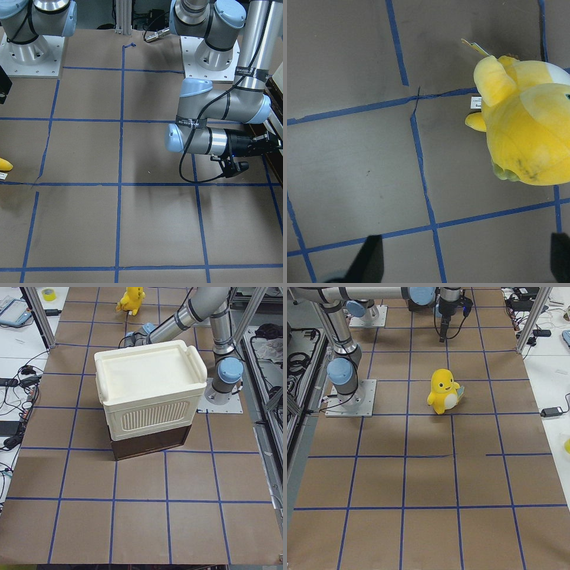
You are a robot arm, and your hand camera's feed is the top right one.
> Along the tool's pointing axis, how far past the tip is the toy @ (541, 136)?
4 inches
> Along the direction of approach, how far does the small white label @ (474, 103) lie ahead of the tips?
12 inches
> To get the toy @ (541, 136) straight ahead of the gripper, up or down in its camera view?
up
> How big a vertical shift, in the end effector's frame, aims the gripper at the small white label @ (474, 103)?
up: 4 inches
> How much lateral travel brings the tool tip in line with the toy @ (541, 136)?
right: 3 inches
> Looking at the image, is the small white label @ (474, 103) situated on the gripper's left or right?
right
